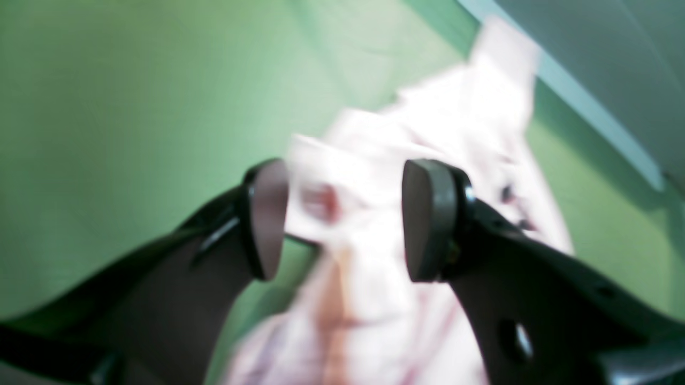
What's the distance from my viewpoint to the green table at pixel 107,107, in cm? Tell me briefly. The depth is 16.8cm.
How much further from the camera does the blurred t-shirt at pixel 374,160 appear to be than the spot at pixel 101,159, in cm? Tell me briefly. Just about 7.4cm.
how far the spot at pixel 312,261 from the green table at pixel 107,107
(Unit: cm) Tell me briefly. The distance is about 15.3cm.
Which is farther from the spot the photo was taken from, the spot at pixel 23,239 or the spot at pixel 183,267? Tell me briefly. the spot at pixel 23,239
